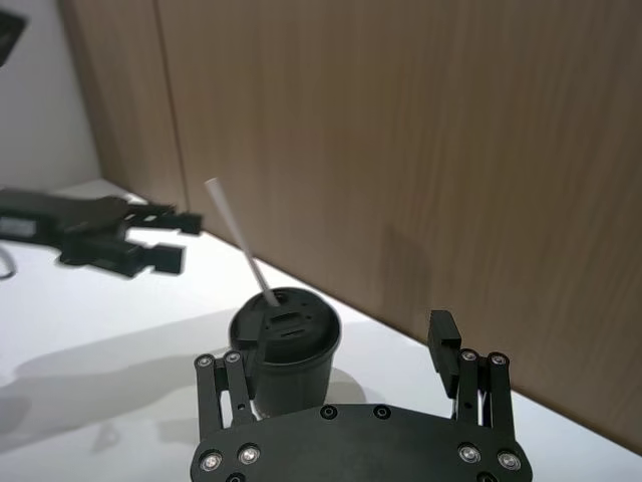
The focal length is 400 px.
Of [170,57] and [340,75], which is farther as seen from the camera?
[170,57]

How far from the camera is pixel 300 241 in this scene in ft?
1.740

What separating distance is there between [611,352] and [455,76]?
0.824ft

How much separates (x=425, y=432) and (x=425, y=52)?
0.301m

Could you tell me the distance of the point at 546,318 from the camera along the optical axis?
336 mm

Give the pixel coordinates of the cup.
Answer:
(286, 346)

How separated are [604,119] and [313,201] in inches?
11.81

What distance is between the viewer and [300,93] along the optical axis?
0.417 meters

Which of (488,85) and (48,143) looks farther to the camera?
(48,143)

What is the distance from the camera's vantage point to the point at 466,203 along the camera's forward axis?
0.350 meters

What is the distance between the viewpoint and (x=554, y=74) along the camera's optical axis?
269 millimetres

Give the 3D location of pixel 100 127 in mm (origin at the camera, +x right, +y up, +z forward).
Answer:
(-438, 225, 770)

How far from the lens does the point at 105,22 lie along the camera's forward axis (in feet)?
1.970

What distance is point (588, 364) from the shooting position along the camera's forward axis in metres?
0.324

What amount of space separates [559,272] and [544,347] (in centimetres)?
7.7

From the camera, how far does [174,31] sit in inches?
19.89

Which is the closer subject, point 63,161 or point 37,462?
point 37,462

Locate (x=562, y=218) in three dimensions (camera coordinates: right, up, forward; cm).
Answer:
(18.2, 1.7, 29.7)

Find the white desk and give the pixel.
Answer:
[121, 332]
